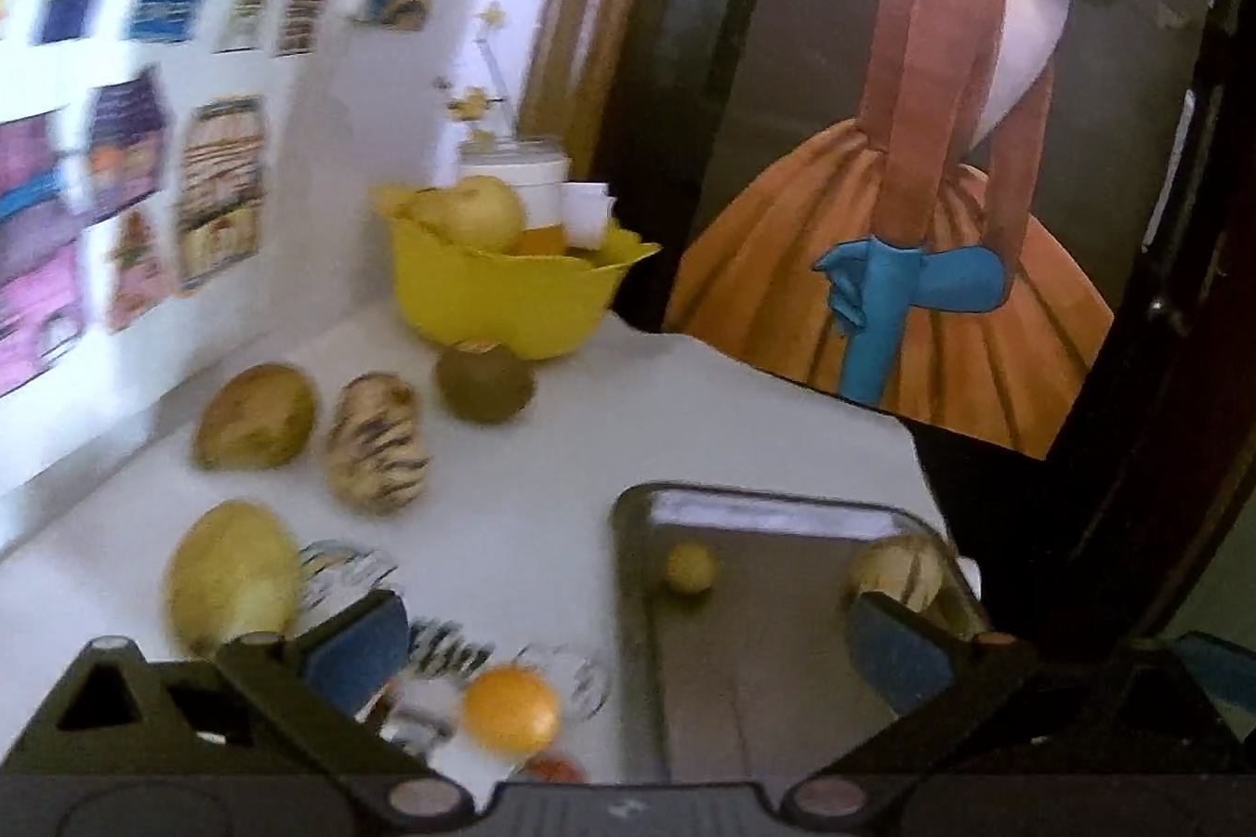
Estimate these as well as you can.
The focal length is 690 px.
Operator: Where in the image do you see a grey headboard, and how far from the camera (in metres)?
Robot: Not in this picture
Operator: Judging by the image, how wide do you think the kiwi at (487, 382) is, in metres? Digits only.
Robot: 0.062
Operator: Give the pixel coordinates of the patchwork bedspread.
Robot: Not in frame
Operator: Estimate the distance between the camera and the small yellow-brown fruit at (689, 569). Give it in metres. Digits only.
Robot: 0.325
Operator: At which pixel can you see a yellow bowl, and how far away, in metres?
Robot: (510, 298), 0.448 m
